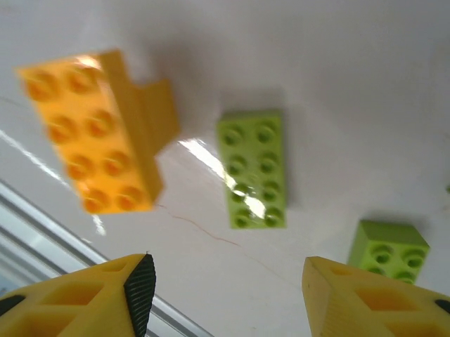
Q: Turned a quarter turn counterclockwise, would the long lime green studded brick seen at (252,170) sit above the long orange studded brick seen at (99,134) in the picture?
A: yes
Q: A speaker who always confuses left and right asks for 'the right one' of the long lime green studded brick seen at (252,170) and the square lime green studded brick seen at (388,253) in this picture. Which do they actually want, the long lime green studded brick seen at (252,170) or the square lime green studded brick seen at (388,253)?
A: the long lime green studded brick
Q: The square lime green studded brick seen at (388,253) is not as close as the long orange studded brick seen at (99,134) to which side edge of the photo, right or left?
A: left
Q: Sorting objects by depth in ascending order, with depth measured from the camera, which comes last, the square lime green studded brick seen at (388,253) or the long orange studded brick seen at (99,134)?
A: the square lime green studded brick
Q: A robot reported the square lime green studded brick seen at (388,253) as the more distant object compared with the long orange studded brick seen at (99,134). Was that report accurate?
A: yes
